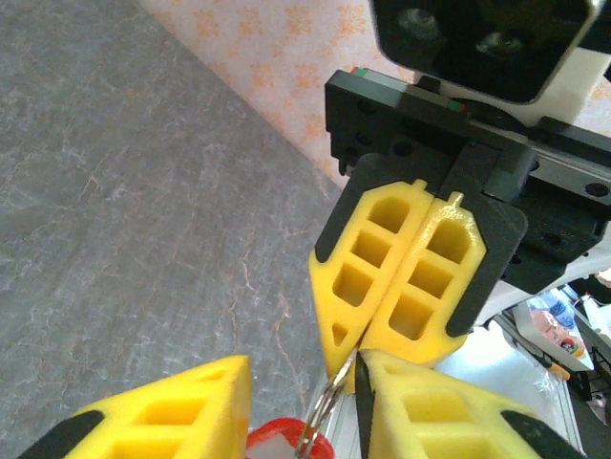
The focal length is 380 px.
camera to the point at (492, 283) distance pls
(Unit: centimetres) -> 10.1 centimetres from the camera.
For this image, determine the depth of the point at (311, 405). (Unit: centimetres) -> Somewhere near 44.0 centimetres.
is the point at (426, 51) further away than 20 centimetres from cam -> no
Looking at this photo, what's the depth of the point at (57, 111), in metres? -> Estimated at 0.449 metres.
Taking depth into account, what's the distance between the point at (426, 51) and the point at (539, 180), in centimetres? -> Around 6.4 centimetres, point to point.
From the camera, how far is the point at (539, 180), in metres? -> 0.123 metres.
